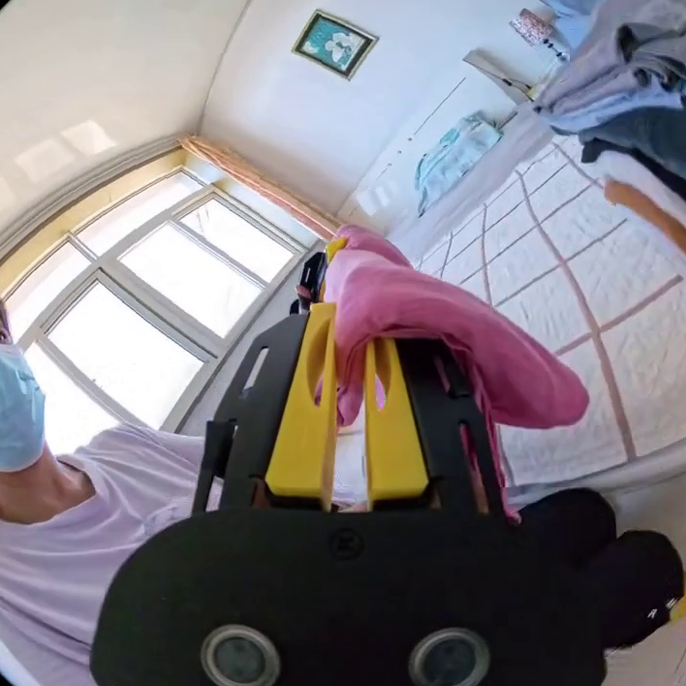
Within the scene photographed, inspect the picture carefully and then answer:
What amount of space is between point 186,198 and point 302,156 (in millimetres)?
1143

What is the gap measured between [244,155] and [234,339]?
73.86 inches

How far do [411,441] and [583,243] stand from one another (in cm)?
52.7

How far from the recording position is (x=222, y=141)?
6.929ft

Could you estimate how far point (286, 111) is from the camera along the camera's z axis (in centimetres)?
179.5

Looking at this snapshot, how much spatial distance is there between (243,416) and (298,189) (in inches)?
106.53

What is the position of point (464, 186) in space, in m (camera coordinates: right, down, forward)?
(0.614, -0.799, 1.169)

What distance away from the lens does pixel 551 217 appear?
0.45 m

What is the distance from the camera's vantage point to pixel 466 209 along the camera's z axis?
965 mm

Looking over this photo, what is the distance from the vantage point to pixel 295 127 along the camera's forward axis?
74.32 inches

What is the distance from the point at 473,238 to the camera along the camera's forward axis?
0.76 meters

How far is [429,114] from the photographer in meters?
1.49

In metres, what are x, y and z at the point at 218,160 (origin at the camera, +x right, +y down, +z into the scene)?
(-1.163, -1.673, 2.031)

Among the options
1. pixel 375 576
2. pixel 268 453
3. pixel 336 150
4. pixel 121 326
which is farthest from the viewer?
pixel 336 150

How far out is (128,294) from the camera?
1.51m

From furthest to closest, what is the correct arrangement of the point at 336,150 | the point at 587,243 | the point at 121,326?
1. the point at 336,150
2. the point at 121,326
3. the point at 587,243

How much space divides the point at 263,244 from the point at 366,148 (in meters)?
1.23

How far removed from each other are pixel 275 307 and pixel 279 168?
1.41m

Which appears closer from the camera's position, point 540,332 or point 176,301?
point 540,332

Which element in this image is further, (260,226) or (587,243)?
(260,226)

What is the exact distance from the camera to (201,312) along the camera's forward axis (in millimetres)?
1769

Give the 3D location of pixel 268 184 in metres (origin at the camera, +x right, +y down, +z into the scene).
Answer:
(-0.666, -1.395, 2.127)
